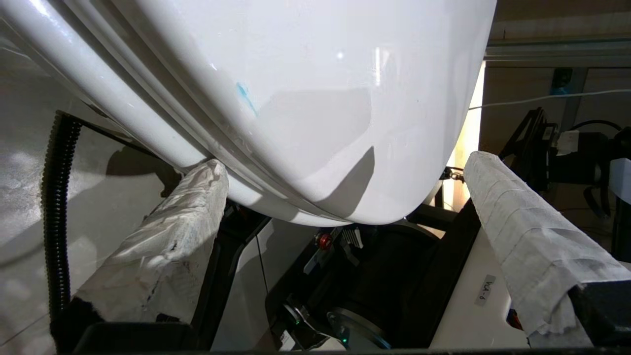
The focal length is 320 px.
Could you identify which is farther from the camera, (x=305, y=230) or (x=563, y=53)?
(x=563, y=53)

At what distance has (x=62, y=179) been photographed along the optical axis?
0.414 m

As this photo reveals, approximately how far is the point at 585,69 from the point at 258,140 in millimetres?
1274

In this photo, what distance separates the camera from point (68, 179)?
1.384 ft

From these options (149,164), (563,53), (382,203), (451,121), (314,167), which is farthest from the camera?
(563,53)

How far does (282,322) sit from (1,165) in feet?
1.440

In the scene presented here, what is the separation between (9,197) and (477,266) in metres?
0.568

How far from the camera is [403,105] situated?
0.179 metres

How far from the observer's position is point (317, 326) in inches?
23.15

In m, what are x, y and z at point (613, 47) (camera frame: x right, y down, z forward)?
(0.833, -0.379, 0.893)

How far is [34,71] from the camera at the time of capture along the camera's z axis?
384 mm

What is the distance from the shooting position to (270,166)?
116mm

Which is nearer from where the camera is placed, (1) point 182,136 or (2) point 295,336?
(1) point 182,136

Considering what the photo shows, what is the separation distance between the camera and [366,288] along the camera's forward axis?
0.430m

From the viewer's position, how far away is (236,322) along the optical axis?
39.8 centimetres

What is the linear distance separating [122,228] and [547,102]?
4.250ft

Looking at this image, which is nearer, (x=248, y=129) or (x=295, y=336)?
(x=248, y=129)

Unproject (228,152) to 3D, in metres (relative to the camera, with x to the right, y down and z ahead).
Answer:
(-0.032, -0.011, 0.115)

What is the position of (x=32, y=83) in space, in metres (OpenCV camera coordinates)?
(-0.344, -0.121, 0.384)

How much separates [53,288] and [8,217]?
4.55 inches

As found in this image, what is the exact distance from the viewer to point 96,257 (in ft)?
1.576

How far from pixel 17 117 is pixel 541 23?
50.19 inches

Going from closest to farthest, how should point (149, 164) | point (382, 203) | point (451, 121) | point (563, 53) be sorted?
1. point (382, 203)
2. point (451, 121)
3. point (149, 164)
4. point (563, 53)
